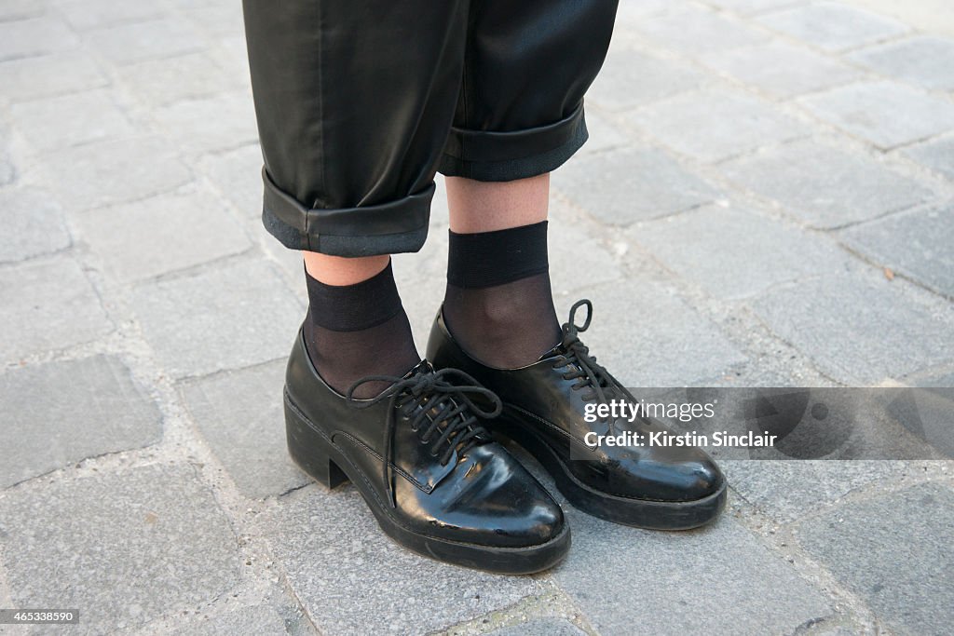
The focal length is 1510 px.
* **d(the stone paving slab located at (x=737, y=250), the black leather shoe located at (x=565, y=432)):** 434 millimetres
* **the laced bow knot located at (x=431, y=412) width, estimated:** 113 millimetres
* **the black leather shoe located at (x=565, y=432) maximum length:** 258 millimetres
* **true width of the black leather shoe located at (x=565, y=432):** 90 millimetres
